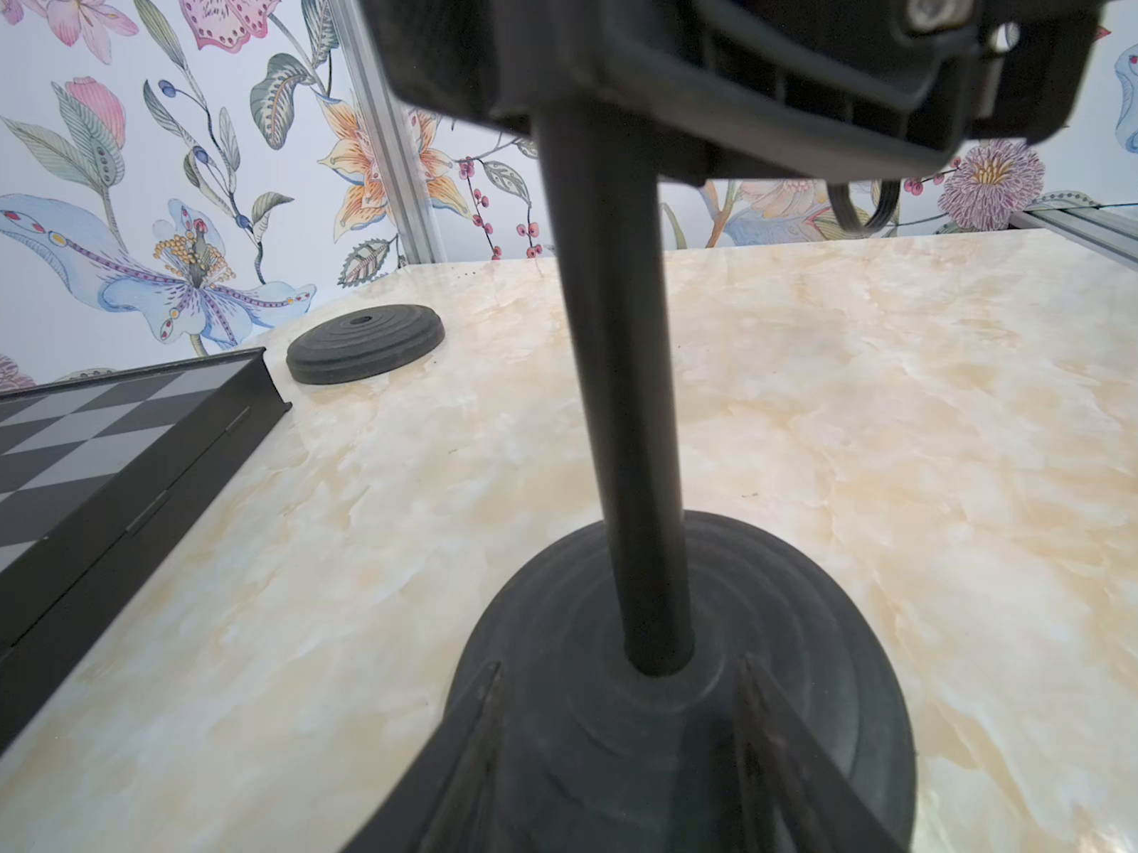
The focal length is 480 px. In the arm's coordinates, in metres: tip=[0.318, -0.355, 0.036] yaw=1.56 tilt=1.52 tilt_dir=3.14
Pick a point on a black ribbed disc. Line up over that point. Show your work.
Black ribbed disc: pixel (375, 339)
Going straight down, the gripper lands at: (623, 686)
Gap right in the picture ≈ -0.179 m
Gap up in the picture ≈ 0.264 m
Picture right, in the arm's axes = (cos(yaw), sin(yaw)) = (cos(1.56), sin(1.56)) = (0.011, 1.000)
Picture up, in the arm's axes = (-sin(yaw), cos(yaw)) = (-1.000, 0.011)
Move = gap right · picture right + gap up · picture up = -0.179 · (0.011, 1.000) + 0.264 · (-1.000, 0.011) = (-0.266, -0.176) m
New position = tip + move = (0.318, -0.355) + (-0.266, -0.176) = (0.052, -0.531) m
Length of the move = √((-0.266)² + (-0.176)²) = 0.319 m
Lined up before moving (within 0.02 m)? 0.319 ≥ 0.02, so no
